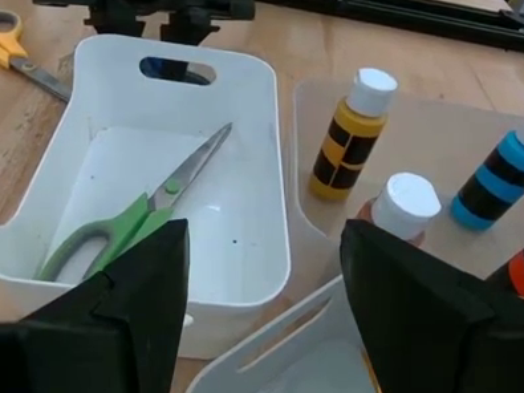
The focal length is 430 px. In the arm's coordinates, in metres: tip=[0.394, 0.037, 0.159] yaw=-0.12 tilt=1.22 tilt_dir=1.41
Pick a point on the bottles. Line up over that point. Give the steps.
Bottles: pixel (520, 166)
Going straight down, the gripper lands at: (226, 362)
Offset right in the picture ≈ 0.198 m
Offset up in the picture ≈ 0.143 m
Picture right, in the arm's axes = (cos(yaw), sin(yaw)) = (cos(-0.12), sin(-0.12)) = (0.993, -0.120)
Picture up, in the arm's axes = (-sin(yaw), cos(yaw)) = (0.120, 0.993)
Move = offset right × picture right + offset up × picture up = 0.198 × (0.993, -0.120) + 0.143 × (0.120, 0.993) = (0.214, 0.118) m
Target = tip + move = (0.394, 0.037) + (0.214, 0.118) = (0.608, 0.155) m
Length of the move = √(0.214² + 0.118²) = 0.244 m
Lined up to begin with (within 0.02 m)? 0.244 ≥ 0.02, so no
